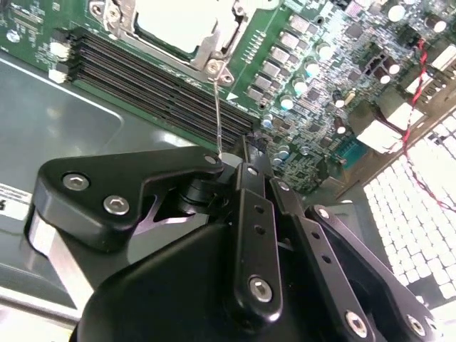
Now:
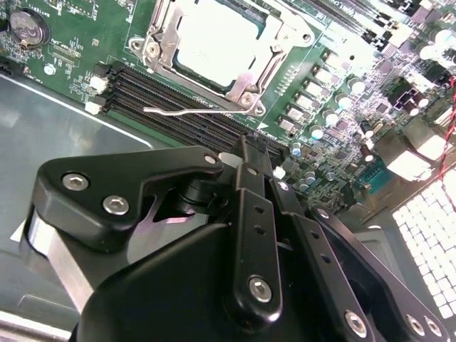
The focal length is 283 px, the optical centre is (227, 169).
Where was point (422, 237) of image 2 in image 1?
[388, 209]
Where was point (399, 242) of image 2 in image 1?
[366, 214]
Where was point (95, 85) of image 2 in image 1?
[57, 52]
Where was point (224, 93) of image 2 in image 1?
[189, 61]
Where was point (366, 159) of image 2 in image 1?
[338, 131]
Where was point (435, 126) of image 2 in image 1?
[409, 96]
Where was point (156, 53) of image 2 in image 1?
[116, 17]
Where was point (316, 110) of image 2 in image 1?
[286, 79]
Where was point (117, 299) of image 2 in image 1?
on the gripper
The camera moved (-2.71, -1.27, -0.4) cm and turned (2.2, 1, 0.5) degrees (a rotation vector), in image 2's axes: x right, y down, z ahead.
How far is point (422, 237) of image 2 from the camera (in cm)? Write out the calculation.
In image 1: (388, 209)
Lens distortion: small
Without the rotation = (388, 209) rotated by (-2.2, -1, -0.5) degrees = (383, 218)
Disparity in x = 383 - 422 = -39 px
Pixels from centre = 383 - 227 = 156 px
Depth = (focal length · move right - pixels from centre · move ahead) / disparity = (283 · (-2.71) - 156 · (-0.4)) / (-39) = (-766.93 - (-62.4)) / (-39) = -704.53 / (-39) = 18.1 cm
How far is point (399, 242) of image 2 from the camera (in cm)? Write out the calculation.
In image 1: (366, 214)
Lens distortion: small
Without the rotation = (366, 214) rotated by (-2.2, -1, -0.5) degrees = (361, 224)
Disparity in x = 361 - 399 = -38 px
Pixels from centre = 361 - 227 = 134 px
Depth = (focal length · move right - pixels from centre · move ahead) / disparity = (283 · (-2.71) - 134 · (-0.4)) / (-38) = (-766.93 - (-53.6)) / (-38) = -713.33 / (-38) = 18.8 cm
